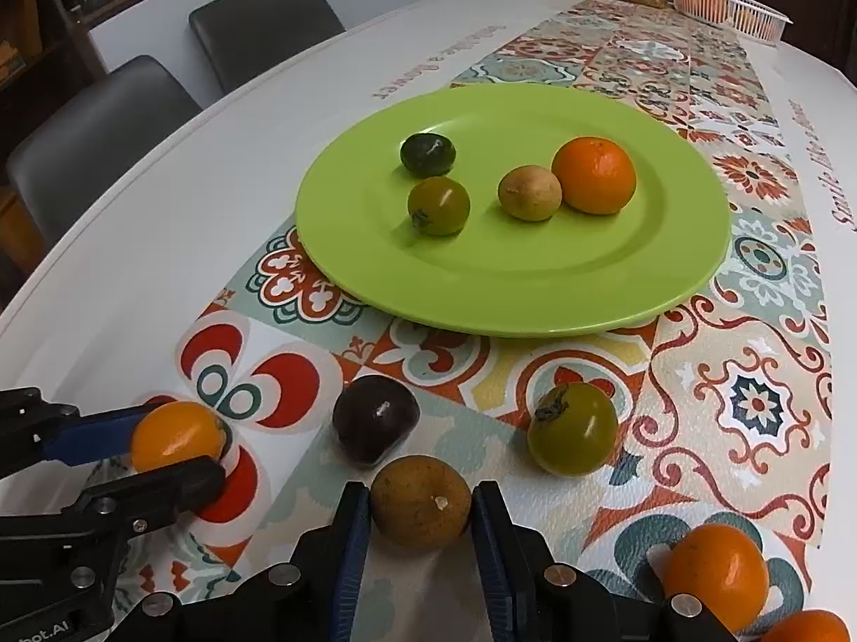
(1) If you cut the photo vertically between the green fruit at pixel (571, 433) and the dark fruit at pixel (377, 415), would the dark fruit at pixel (377, 415) be on the left-hand piece? Answer in JSON.
Solution: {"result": "yes"}
(2) Seen from in front of a backlit sign showing this photo, does the brown round fruit at pixel (420, 500) appear to the right or left of the green fruit at pixel (571, 433)? Answer in JSON.
Solution: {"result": "left"}
